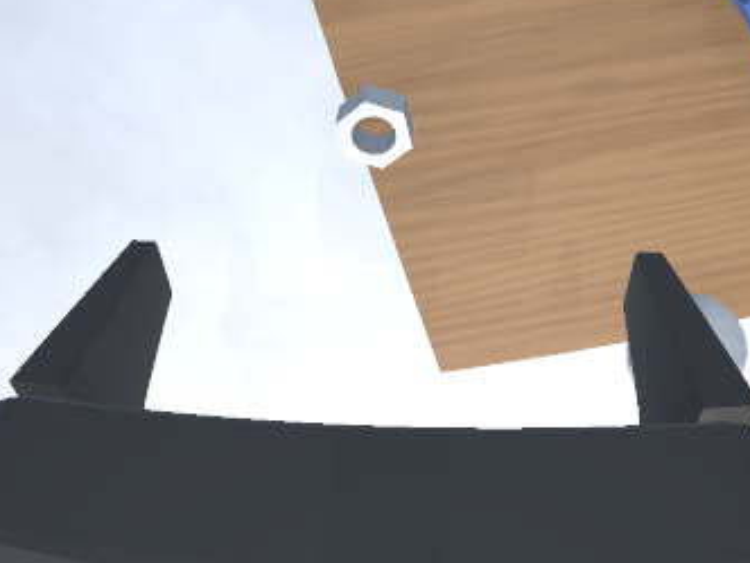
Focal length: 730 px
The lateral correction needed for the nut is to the left.
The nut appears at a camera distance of 20.8 centimetres.
